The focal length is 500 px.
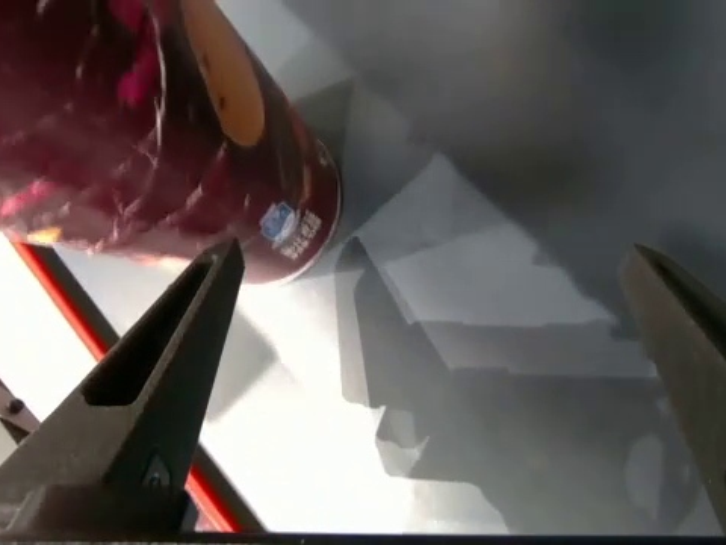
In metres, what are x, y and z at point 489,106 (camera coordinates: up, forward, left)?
(0.065, 0.192, -0.050)

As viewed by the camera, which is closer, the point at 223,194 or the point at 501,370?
the point at 223,194

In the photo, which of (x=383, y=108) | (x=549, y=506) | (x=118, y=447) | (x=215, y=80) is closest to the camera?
(x=118, y=447)

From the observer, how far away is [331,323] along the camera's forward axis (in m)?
0.189

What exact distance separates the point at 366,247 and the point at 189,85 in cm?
10.2

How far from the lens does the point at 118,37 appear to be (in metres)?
0.084

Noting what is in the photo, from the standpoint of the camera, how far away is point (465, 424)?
0.568 ft

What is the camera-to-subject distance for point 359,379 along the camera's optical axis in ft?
0.602

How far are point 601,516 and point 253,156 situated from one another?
0.158 meters

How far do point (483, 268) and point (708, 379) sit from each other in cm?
10.1

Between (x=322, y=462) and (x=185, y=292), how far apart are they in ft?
0.338

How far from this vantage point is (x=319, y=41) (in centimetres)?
21.2

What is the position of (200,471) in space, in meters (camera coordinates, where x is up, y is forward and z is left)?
(-0.074, 0.188, 0.060)

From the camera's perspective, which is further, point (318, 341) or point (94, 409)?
point (318, 341)

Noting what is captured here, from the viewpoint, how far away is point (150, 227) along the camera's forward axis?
11.5 cm

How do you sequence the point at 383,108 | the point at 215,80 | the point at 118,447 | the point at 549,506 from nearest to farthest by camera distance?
1. the point at 118,447
2. the point at 215,80
3. the point at 549,506
4. the point at 383,108

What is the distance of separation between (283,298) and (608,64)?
0.512 ft

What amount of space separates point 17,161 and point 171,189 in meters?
0.030

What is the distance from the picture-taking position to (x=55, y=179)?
3.55 inches

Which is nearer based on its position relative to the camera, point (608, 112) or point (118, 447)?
point (118, 447)

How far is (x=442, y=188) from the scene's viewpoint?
190 mm

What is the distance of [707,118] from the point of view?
0.573 ft

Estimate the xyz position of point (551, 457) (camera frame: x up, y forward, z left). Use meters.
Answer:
(-0.064, 0.166, -0.065)
